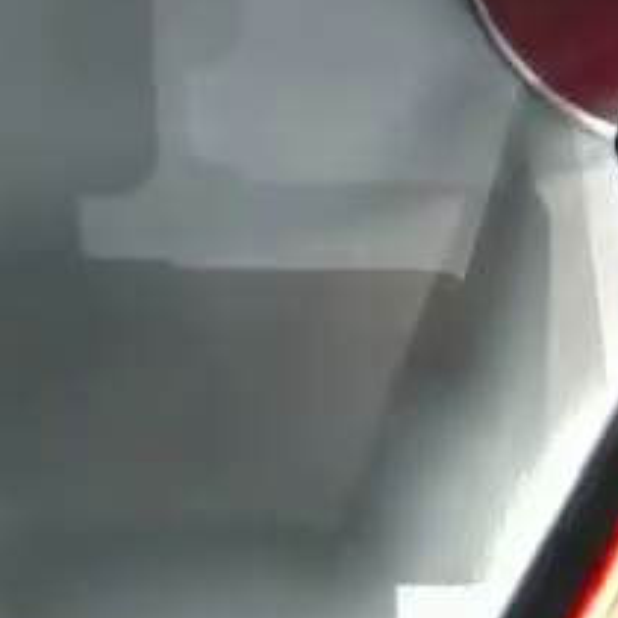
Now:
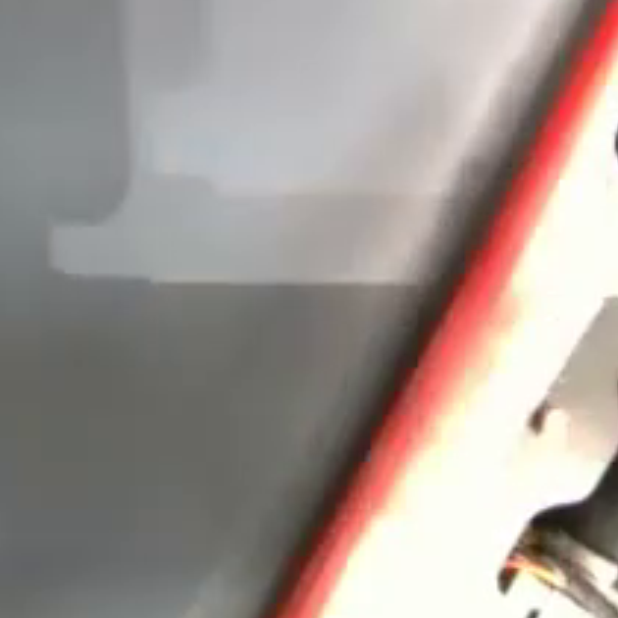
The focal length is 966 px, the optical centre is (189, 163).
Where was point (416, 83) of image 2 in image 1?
[493, 410]
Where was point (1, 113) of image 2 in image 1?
[68, 427]
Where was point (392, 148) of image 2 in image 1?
[467, 481]
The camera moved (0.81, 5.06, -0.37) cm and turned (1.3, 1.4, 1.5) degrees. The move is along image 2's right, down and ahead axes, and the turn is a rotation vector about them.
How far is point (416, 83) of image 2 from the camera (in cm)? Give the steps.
In image 1: (493, 410)
Lens distortion: small
Corrected for the turn = (493, 410) rotated by (-1.3, -1.4, -1.5) degrees = (476, 424)
Shift in y = 424 - 83 = 341 px
Pixels from centre = 424 - 163 = 261 px
Depth = (focal length × move down - pixels from centre × move ahead) / shift = (966 × 5.06 - 261 × (-0.37)) / 341 = (4887.96 - (-96.57)) / 341 = 4984.53 / 341 = 14.6 cm
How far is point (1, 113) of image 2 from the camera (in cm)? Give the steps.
In image 1: (68, 427)
Lens distortion: small
Corrected for the turn = (68, 427) rotated by (-1.3, -1.4, -1.5) degrees = (50, 455)
Shift in y = 455 - 113 = 342 px
Pixels from centre = 455 - 163 = 292 px
Depth = (focal length × move down - pixels from centre × move ahead) / shift = (966 × 5.06 - 292 × (-0.37)) / 342 = (4887.96 - (-108.04)) / 342 = 4996 / 342 = 14.6 cm
